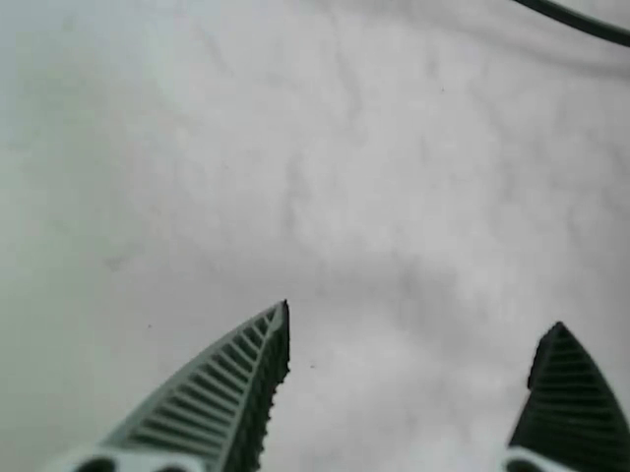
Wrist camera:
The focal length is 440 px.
Input: From this vantage point, how far off is the point at <68, 159>?
Output: The z-distance from the camera to the point at <68, 159> is 7 inches.
Input: Depth to the point at <371, 169>, please.
Output: Relative to the camera, the point at <371, 169> sits at a depth of 6 inches.
Input: Between the point at <557, 213> and the point at <68, 159>, what's the distance?
Output: distance from the point at <557, 213> to the point at <68, 159> is roughly 7 inches
Input: Say whether the point at <282, 122> is located less than 10 inches from the camera that shot this. Reply YES or NO.
Output: YES
Input: Compute the norm of the vector from the point at <571, 419> to the point at <282, 122>.
Output: The point at <282, 122> lies at a distance from the point at <571, 419> of about 5 inches.
Input: In this photo, does the point at <565, 284> lie less than 4 inches from the point the shot was taken from? Reply YES or NO.
Output: NO
